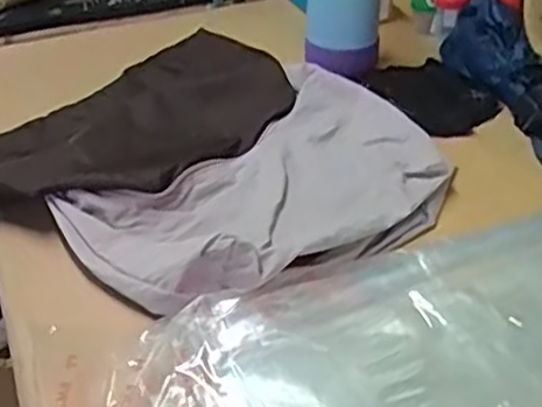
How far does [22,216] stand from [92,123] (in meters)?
0.126

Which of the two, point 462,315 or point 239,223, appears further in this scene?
point 239,223

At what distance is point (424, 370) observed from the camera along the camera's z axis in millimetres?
518

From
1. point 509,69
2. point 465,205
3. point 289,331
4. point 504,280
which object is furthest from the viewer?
point 509,69

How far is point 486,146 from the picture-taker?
2.772ft

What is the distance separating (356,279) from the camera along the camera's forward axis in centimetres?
60.4

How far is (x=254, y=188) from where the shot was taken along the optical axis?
73.1 cm

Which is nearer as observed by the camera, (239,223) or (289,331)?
(289,331)

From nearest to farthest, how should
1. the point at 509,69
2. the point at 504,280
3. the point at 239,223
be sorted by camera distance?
the point at 504,280, the point at 239,223, the point at 509,69

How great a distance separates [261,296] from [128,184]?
0.194 metres

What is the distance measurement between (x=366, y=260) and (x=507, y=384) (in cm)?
16.7

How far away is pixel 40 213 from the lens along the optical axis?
699mm

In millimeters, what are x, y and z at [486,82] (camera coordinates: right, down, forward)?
(263, -147, 928)

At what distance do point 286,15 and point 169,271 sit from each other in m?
0.833

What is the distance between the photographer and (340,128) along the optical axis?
82.0 centimetres

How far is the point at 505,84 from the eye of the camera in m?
0.885

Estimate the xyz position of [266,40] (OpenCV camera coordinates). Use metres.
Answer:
(-0.008, -0.269, 1.252)

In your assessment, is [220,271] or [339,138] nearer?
[220,271]

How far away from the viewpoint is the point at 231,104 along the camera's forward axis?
827 mm

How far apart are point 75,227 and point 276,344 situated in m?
0.236

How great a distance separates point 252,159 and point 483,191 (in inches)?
9.32

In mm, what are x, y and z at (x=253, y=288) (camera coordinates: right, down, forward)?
(-13, 65, 575)

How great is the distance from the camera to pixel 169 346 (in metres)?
0.520
